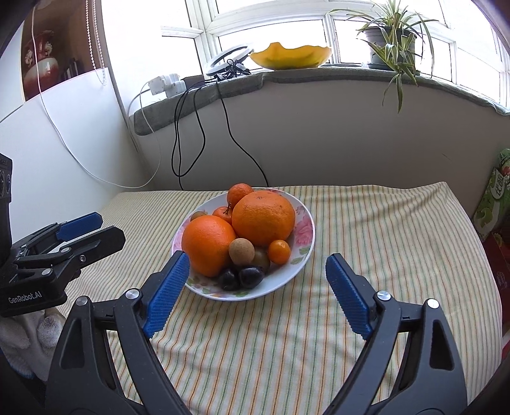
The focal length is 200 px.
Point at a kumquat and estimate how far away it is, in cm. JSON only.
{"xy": [279, 252], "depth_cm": 19.2}
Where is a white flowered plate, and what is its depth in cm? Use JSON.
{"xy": [303, 211], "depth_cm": 24.0}
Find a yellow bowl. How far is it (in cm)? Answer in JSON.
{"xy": [290, 56], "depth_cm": 31.0}
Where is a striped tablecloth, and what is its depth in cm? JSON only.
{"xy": [382, 239], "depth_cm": 21.0}
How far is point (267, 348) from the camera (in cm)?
14.4
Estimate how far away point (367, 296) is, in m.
0.067
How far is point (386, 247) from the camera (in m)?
0.201
